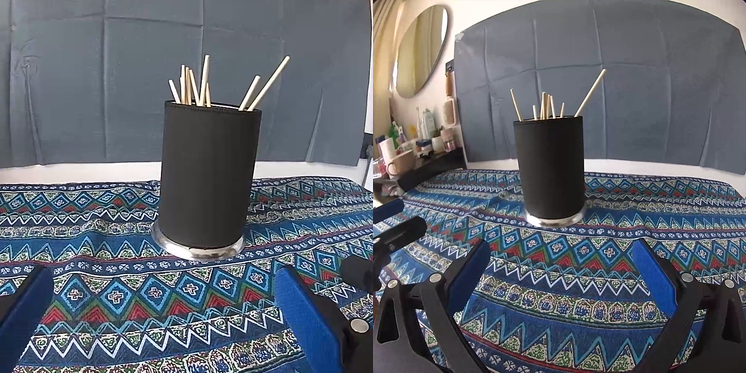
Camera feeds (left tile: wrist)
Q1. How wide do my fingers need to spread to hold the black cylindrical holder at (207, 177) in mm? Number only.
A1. 100

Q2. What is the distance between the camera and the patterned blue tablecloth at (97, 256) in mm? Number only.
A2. 286

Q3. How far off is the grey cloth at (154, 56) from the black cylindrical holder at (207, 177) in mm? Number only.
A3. 361

